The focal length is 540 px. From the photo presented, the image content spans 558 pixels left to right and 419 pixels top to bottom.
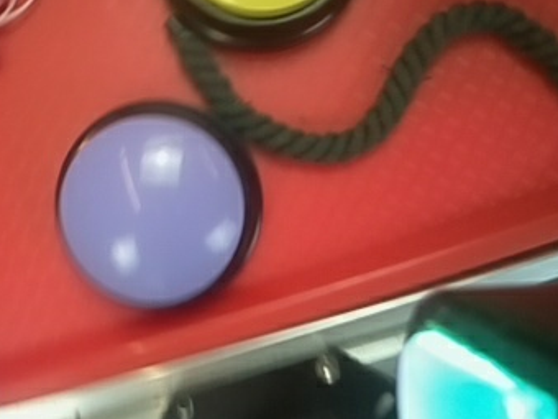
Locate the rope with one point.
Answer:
[389, 102]

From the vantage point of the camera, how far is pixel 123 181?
0.656 feet

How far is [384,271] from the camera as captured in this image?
0.232 m

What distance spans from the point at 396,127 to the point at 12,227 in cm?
17.5

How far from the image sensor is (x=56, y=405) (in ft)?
0.748

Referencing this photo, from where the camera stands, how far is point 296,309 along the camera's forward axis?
0.229 metres

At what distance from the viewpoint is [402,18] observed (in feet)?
0.788

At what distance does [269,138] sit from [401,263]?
0.075 metres

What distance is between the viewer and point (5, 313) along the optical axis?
0.755 feet

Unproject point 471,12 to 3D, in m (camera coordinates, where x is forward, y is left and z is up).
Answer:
(0.233, -0.082, 0.083)

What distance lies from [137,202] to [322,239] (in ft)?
0.275

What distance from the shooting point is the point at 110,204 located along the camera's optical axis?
0.656 ft

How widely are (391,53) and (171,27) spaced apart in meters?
0.096

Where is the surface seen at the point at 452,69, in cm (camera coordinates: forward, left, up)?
(24.3, -7.5, 6.1)

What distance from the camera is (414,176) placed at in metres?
0.243
